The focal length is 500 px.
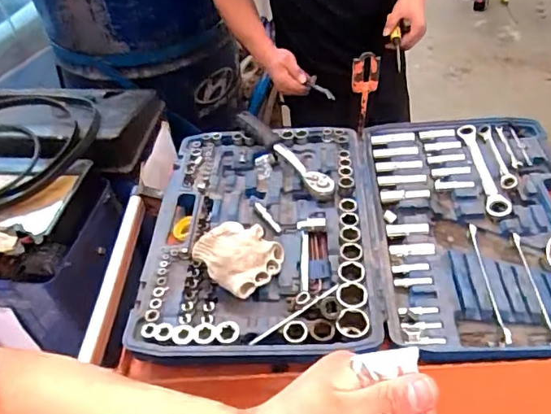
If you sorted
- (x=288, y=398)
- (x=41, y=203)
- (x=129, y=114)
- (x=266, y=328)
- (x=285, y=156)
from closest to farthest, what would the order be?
(x=288, y=398) < (x=266, y=328) < (x=285, y=156) < (x=41, y=203) < (x=129, y=114)

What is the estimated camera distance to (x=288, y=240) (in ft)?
2.561

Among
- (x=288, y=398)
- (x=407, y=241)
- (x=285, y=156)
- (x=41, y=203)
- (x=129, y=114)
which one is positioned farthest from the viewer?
(x=129, y=114)

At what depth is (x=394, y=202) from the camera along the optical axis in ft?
2.675

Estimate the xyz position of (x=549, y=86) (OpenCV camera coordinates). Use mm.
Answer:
(1411, -618, 2476)

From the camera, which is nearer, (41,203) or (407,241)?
(407,241)

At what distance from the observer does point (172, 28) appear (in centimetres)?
142.5

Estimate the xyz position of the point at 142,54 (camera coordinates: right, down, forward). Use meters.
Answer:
(-0.383, -0.441, 1.467)

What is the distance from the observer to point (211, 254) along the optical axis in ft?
2.326

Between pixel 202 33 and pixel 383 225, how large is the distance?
95.8 centimetres

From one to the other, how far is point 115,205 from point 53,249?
0.591 feet

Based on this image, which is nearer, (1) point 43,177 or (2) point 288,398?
(2) point 288,398

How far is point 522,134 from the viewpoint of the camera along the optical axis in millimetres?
871

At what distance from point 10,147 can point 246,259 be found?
2.466 feet

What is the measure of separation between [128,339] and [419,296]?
0.384 meters

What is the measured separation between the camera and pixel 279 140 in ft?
2.996

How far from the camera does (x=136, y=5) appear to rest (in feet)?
4.365

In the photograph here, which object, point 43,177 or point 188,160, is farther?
point 43,177

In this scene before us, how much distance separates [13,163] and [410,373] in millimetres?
1067

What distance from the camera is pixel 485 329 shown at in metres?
0.651

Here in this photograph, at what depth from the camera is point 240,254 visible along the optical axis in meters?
0.690

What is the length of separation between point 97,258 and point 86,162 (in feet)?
0.699

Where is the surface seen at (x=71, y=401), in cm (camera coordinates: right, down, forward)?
(-15.0, 14.3, 38.9)
